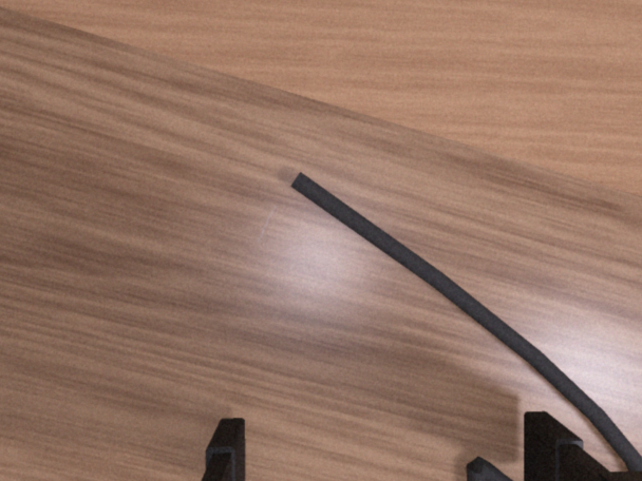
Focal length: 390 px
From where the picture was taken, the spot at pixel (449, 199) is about 0.14 meters away.
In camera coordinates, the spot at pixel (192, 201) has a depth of 0.14 meters.
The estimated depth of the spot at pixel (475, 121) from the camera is 0.14 meters.
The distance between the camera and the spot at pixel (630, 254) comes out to 0.15 meters.
